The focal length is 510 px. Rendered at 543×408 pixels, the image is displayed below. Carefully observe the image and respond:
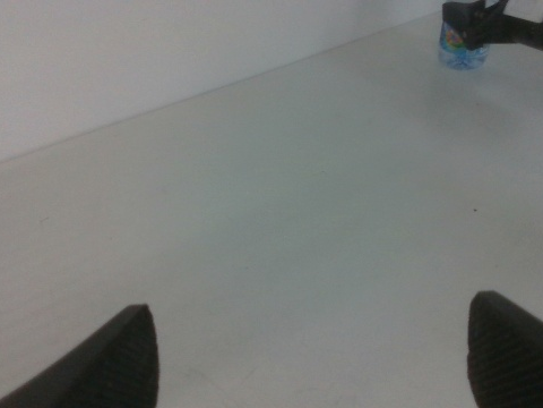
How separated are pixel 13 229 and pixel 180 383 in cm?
25.2

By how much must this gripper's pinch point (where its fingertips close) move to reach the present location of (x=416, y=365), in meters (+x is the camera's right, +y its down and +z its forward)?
(0.094, 0.088, 0.249)

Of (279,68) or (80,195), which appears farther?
(279,68)

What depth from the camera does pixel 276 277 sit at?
0.440 meters

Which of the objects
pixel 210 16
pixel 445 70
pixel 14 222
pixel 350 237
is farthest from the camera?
pixel 445 70

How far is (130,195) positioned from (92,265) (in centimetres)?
9.2

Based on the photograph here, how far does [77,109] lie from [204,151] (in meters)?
0.150

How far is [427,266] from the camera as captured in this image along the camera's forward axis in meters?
0.432

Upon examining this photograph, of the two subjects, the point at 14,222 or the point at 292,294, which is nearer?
the point at 292,294

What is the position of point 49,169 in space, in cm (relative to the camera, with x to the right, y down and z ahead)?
(-24.2, -3.8, 57.9)

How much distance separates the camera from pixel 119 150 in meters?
0.593

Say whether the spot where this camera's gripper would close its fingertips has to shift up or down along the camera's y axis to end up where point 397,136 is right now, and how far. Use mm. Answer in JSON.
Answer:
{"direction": "up", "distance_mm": 105}

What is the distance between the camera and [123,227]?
0.503 m

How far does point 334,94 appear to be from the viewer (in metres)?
0.643

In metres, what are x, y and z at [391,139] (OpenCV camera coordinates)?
(0.135, -0.072, 0.565)

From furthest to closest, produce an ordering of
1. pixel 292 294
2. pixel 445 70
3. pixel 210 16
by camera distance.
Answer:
pixel 445 70 > pixel 210 16 > pixel 292 294

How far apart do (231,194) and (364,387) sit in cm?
24.0

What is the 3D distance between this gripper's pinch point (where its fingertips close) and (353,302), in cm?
30.5

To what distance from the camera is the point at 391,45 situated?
0.726 m

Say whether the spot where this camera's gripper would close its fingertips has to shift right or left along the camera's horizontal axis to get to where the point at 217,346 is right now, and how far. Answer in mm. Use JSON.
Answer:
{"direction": "left", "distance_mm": 53}

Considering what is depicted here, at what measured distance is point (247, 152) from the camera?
571 millimetres

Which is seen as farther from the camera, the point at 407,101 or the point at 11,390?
the point at 407,101

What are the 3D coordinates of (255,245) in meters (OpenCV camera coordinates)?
(-0.015, 0.038, 0.469)

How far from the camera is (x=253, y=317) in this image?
41.2 cm

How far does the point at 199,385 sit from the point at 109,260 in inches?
6.27

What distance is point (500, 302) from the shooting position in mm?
105

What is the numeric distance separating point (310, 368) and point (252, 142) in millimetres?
288
